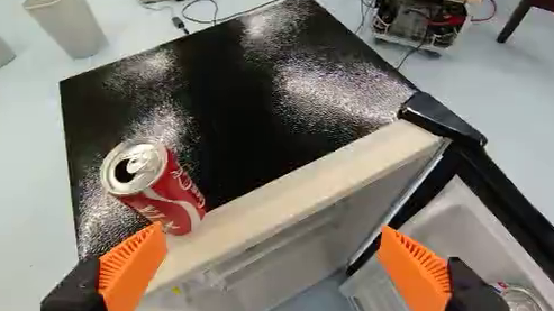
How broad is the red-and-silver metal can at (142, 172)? 58 mm
